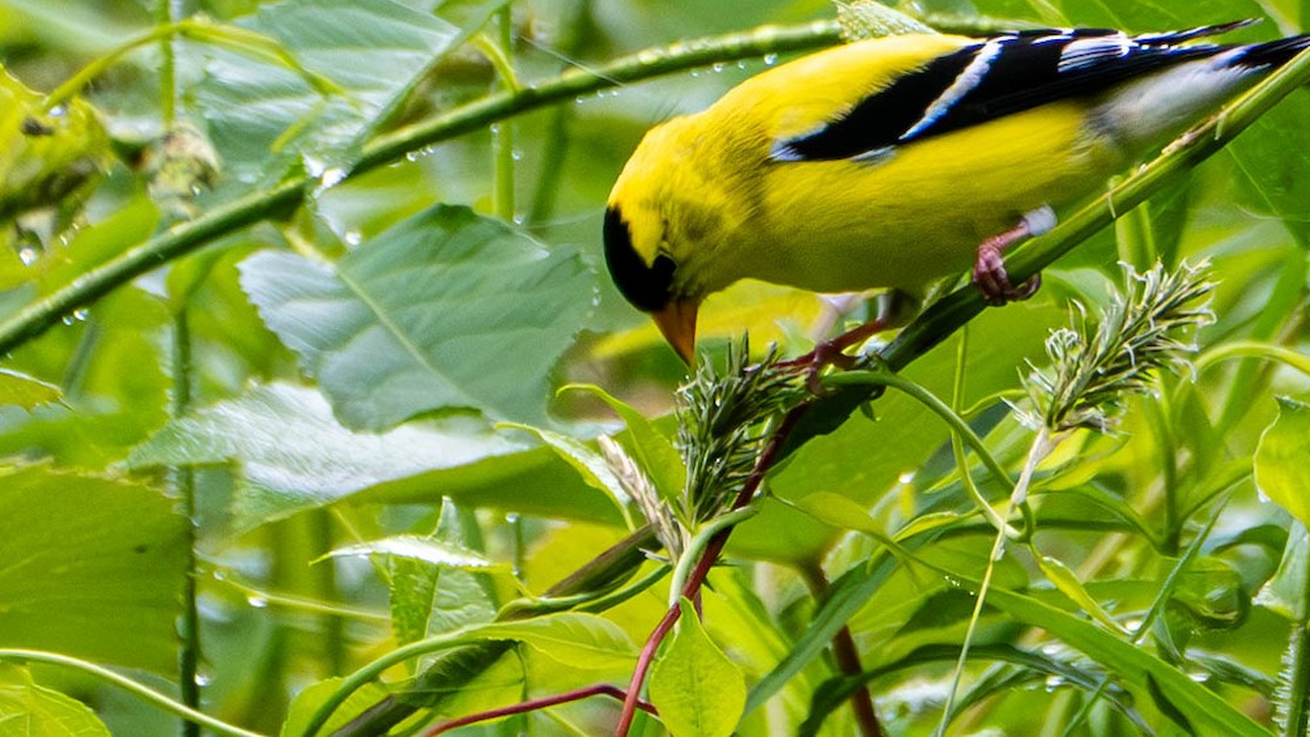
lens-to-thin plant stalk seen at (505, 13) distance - 33.9 cm
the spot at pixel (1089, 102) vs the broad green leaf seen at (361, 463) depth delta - 7.7 cm
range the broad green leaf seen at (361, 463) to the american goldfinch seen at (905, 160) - 10.7 cm
